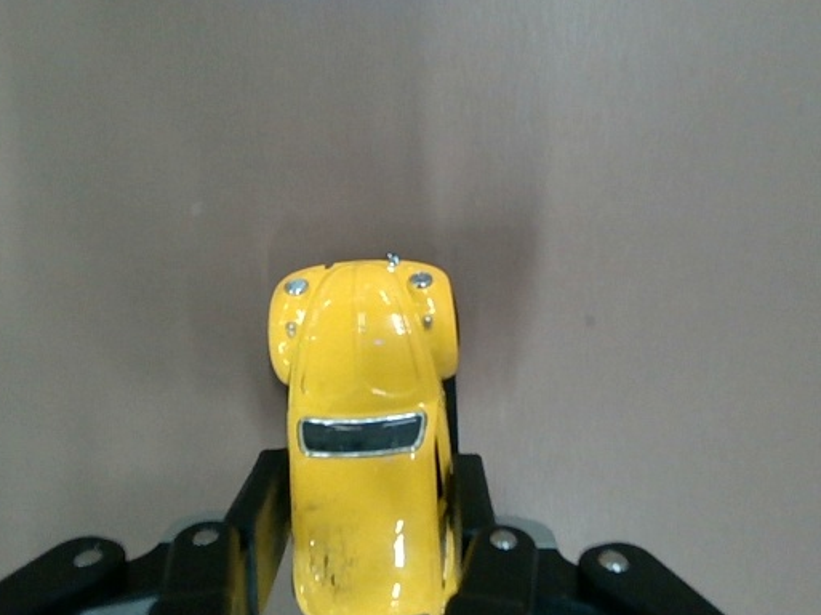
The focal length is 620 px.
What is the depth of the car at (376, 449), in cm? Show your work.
Actual span ≈ 3.9 cm
Endpoints: (290, 458), (450, 442)
Span in the image = √((450 - 290)² + (458 - 442)²) = 161 px
Depth = focal length · actual span / span in the image = 620 · 3.9 / 161 = 15.0 cm
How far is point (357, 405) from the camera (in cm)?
14.5
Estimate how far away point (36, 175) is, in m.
0.168
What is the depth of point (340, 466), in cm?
14.4
